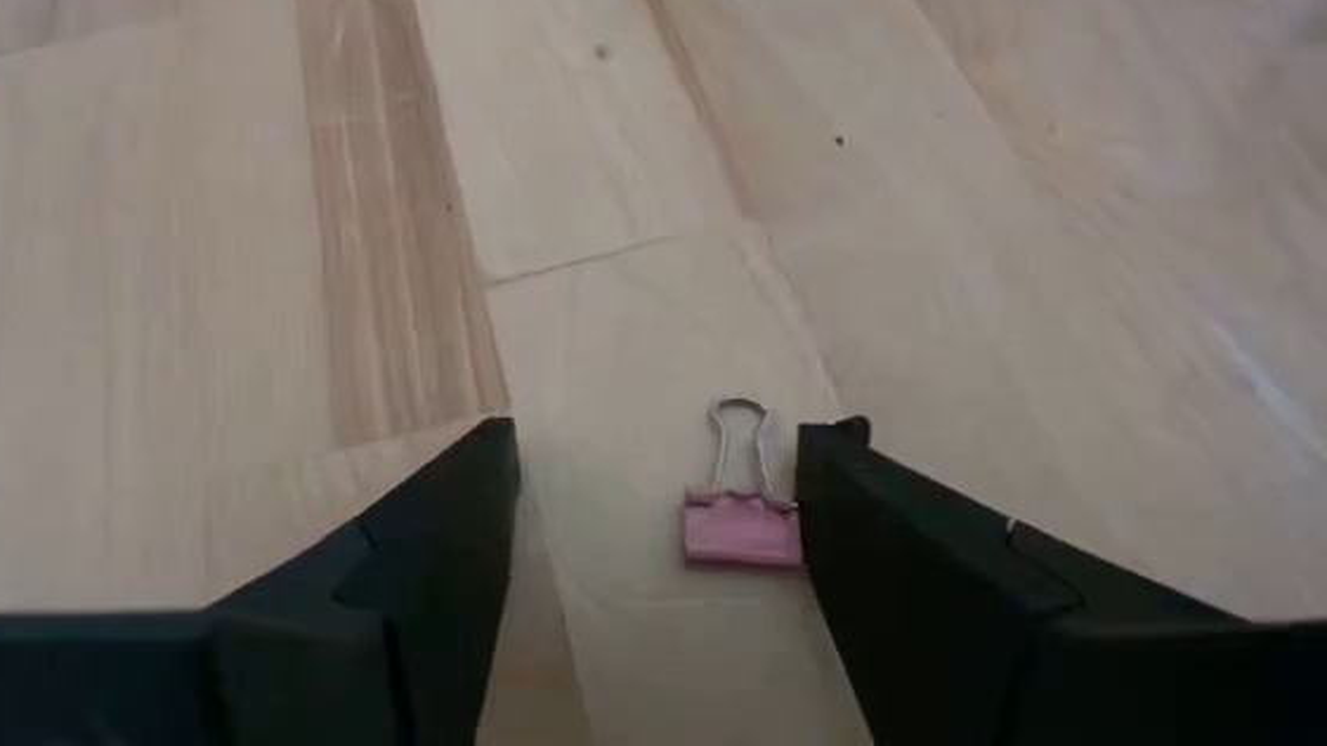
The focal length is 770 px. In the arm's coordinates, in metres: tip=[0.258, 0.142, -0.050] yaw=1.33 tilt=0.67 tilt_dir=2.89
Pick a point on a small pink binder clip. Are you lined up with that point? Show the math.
Small pink binder clip: at (737, 522)
Going straight down, the gripper lands at: (646, 460)
Offset right in the picture ≈ 0.013 m
Offset up in the picture ≈ -0.009 m
Picture right, in the arm's axes = (cos(yaw), sin(yaw)) = (cos(1.33), sin(1.33)) = (0.238, 0.971)
Picture up, in the arm's axes = (-sin(yaw), cos(yaw)) = (-0.971, 0.238)
Move = offset right · picture right + offset up · picture up = 0.013 · (0.238, 0.971) + (-0.009) · (-0.971, 0.238) = (0.012, 0.010) m
Goal = tip + move = (0.258, 0.142) + (0.012, 0.010) = (0.270, 0.152) m
Distance to move = √(0.012² + 0.010²) = 0.016 m
Lined up (within 0.02 m)? 0.016 < 0.02, so yes
